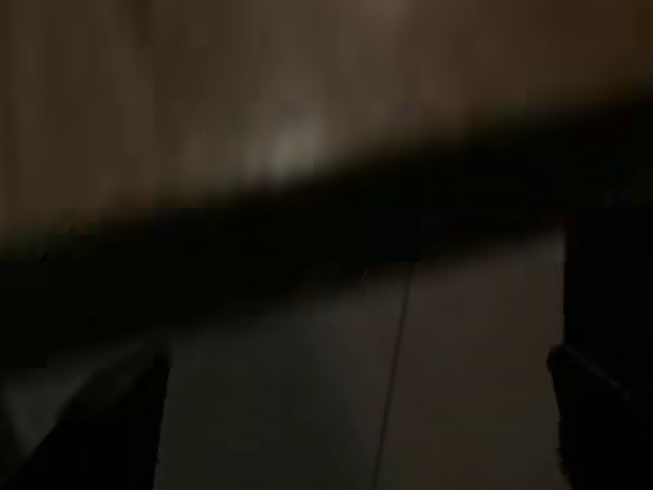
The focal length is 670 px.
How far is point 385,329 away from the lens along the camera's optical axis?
2.619 ft

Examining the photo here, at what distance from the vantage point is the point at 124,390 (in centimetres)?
9.2

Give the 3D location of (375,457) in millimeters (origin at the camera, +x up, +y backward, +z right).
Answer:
(-238, -734, 55)

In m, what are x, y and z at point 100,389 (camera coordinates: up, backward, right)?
(-0.020, -0.091, -0.031)

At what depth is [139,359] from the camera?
4.10 inches

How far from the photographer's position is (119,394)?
92mm

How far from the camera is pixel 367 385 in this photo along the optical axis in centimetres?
77.1

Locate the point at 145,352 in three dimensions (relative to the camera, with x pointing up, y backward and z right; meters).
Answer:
(-0.018, -0.107, -0.029)

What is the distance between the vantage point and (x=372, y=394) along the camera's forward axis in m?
0.77

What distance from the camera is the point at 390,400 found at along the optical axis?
0.76 m

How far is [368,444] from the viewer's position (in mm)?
741

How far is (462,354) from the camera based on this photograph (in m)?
0.79
